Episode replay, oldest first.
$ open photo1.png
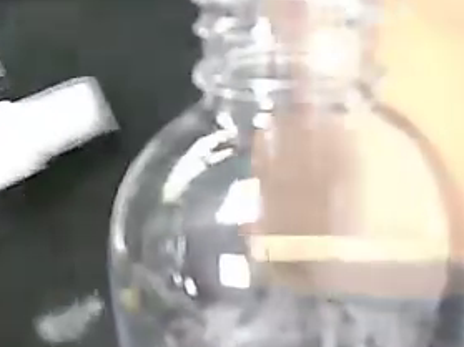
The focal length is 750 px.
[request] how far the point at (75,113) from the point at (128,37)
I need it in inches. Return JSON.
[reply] {"answer_in": 1.2}
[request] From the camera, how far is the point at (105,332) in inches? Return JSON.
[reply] {"answer_in": 8.6}
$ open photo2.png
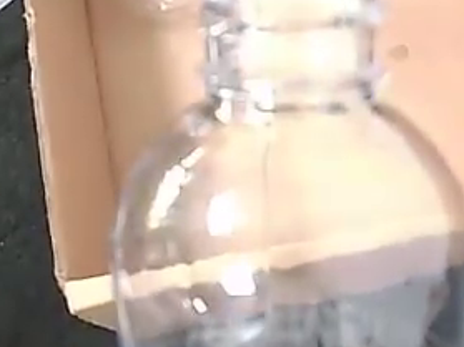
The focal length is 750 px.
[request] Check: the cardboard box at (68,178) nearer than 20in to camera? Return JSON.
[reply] {"answer": true}
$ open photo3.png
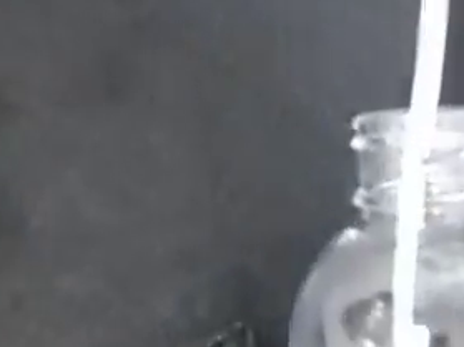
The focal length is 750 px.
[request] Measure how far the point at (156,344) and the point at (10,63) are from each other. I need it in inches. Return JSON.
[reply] {"answer_in": 1.9}
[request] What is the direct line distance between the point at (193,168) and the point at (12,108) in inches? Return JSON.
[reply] {"answer_in": 1.1}
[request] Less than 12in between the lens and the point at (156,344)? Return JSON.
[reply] {"answer": true}
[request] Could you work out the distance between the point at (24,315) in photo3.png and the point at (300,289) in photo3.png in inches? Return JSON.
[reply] {"answer_in": 1.7}
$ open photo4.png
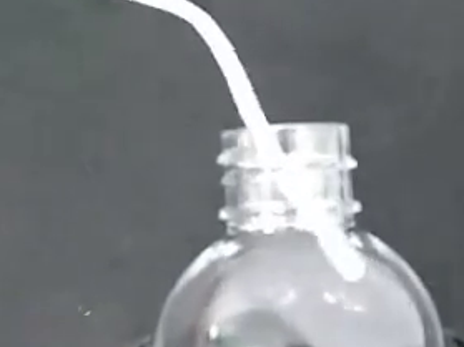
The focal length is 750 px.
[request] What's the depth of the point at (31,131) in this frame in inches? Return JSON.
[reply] {"answer_in": 7.3}
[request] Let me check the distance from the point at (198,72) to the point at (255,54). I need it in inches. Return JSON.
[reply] {"answer_in": 0.6}
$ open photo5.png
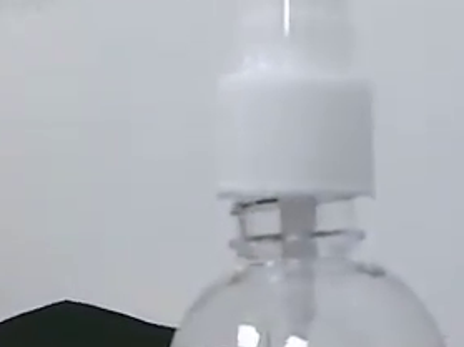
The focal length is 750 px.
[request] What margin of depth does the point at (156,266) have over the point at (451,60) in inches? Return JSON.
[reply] {"answer_in": 5.4}
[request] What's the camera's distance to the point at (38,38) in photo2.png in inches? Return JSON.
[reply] {"answer_in": 8.4}
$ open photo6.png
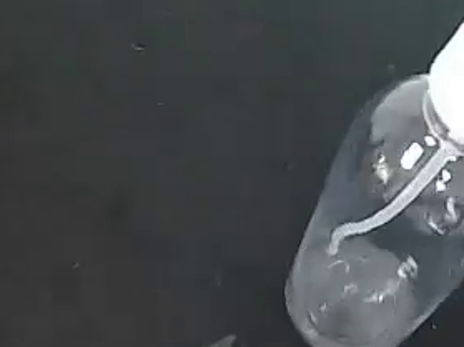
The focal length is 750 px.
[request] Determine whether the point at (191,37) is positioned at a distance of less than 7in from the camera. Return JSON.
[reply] {"answer": false}
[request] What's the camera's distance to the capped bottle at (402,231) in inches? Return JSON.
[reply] {"answer_in": 6.0}
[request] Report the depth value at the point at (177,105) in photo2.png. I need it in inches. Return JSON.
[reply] {"answer_in": 9.9}
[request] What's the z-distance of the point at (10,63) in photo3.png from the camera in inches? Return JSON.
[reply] {"answer_in": 4.6}
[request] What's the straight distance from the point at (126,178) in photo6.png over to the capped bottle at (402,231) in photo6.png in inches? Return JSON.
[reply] {"answer_in": 4.4}
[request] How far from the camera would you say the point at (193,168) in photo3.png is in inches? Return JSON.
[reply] {"answer_in": 4.8}
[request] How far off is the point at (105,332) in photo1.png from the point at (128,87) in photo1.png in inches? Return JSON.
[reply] {"answer_in": 3.0}
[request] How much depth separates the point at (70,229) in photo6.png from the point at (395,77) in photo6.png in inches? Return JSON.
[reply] {"answer_in": 1.7}
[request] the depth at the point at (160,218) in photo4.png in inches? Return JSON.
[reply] {"answer_in": 7.0}
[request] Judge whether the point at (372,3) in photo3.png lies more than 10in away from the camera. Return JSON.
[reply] {"answer": false}
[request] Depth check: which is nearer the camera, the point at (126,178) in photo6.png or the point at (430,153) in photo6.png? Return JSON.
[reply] {"answer": "point at (430,153) in photo6.png"}
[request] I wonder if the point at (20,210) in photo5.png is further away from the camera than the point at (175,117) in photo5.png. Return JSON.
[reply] {"answer": true}
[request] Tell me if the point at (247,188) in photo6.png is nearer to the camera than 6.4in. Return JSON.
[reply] {"answer": false}
